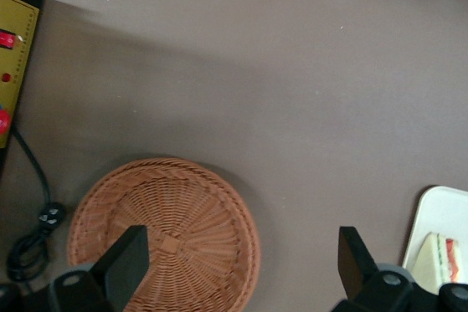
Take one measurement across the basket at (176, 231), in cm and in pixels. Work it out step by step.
Actual span ≈ 28.8 cm
Edges: (68, 239), (258, 239)
Span in pixels = 258 − 68 = 190 px
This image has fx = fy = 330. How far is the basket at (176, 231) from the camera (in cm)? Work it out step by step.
Depth = focal length × actual span ÷ span in pixels = 330 × 28.8 ÷ 190 = 50.0 cm
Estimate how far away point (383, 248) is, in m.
0.542
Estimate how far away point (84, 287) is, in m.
0.100
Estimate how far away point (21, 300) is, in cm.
10.1
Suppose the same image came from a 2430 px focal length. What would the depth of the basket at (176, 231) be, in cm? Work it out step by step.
Depth = focal length × actual span ÷ span in pixels = 2430 × 28.8 ÷ 190 = 368.3 cm
